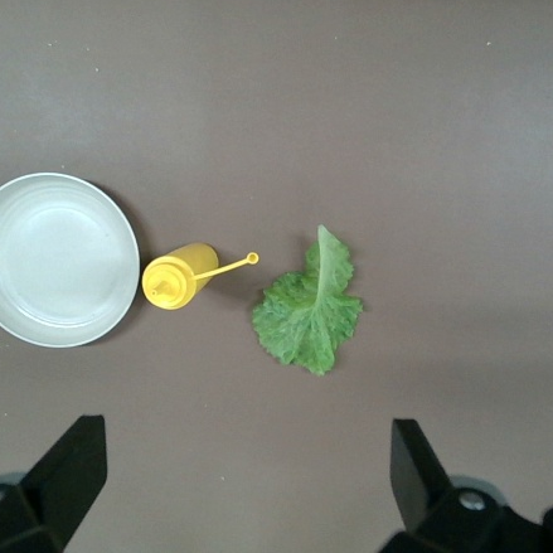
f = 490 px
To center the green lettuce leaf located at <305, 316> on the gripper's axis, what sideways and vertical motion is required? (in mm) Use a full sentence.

Aligning the claw with the green lettuce leaf located at <305, 316> in the gripper frame takes 37 mm to the right and 56 mm down.

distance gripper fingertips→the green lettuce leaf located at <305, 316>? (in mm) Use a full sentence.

Right now, the green lettuce leaf located at <305, 316> is 382 mm from the gripper tips.

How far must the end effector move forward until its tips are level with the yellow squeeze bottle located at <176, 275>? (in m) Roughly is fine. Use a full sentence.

Ignoring sideways offset, the yellow squeeze bottle located at <176, 275> is ahead of the fingertips along the tool axis by 0.25 m.

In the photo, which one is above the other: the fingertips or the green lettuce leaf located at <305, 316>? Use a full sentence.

In the photo, the green lettuce leaf located at <305, 316> is above the fingertips.

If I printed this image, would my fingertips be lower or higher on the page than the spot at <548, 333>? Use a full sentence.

In the image, the fingertips appear lower than the spot at <548, 333>.

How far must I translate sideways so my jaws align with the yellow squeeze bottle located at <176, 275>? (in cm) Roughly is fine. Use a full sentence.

Seen from the wrist camera, the yellow squeeze bottle located at <176, 275> is offset from the fingertips by 8 cm to the left.

